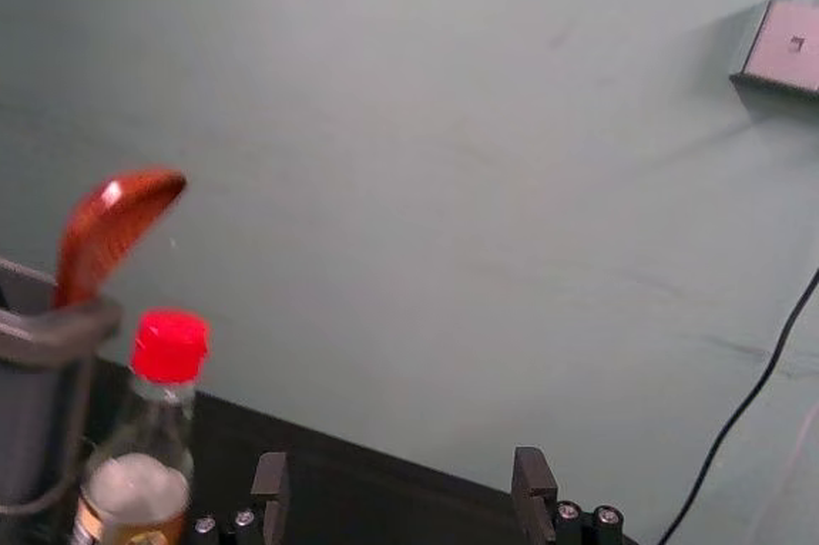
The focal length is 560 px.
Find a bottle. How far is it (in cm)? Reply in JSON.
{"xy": [137, 480], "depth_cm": 24.1}
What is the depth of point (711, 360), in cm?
74.6
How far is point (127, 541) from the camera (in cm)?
23.9
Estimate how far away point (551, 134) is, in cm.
71.6
